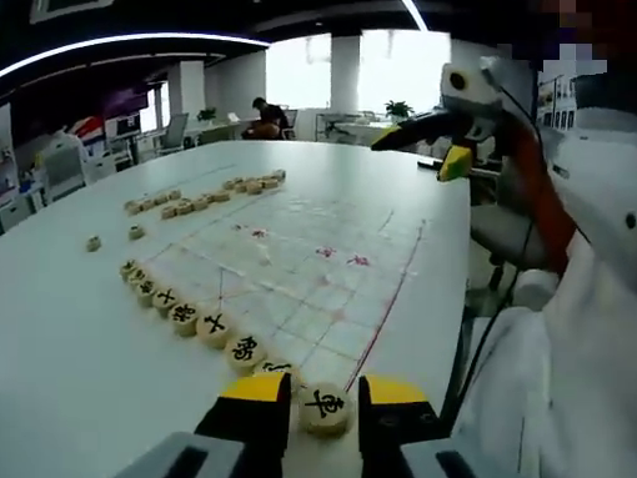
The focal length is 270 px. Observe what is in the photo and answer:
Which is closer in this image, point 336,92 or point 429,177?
point 429,177

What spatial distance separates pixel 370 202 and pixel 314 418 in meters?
0.33

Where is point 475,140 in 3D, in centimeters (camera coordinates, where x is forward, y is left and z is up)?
(23.6, -16.9, 11.0)

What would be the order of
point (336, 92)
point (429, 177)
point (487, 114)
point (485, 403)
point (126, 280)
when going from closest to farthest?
point (485, 403) < point (126, 280) < point (487, 114) < point (429, 177) < point (336, 92)

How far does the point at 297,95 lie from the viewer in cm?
494.3

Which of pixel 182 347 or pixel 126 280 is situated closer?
pixel 182 347

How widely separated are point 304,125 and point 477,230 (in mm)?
4652

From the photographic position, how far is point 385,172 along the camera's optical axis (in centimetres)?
57.8

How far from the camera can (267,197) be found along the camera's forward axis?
16.33 inches

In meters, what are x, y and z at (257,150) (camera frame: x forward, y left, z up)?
(0.882, 0.213, 0.316)

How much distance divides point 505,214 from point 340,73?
4.56 m

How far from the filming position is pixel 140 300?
0.604 ft

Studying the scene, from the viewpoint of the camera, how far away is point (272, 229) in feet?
1.03

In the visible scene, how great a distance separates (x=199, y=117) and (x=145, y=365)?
4.97 metres

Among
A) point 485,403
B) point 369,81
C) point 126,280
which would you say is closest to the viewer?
point 485,403

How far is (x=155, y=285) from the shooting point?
197 mm

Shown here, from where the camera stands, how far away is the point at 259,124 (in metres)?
3.75

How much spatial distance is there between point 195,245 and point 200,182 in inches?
11.78

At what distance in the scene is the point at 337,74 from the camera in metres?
4.40

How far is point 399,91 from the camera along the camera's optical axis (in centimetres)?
402.4

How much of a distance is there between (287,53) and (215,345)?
610.4 cm

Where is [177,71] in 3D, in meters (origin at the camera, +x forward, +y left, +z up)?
(4.690, 3.308, 4.062)

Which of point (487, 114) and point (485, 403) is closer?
point (485, 403)
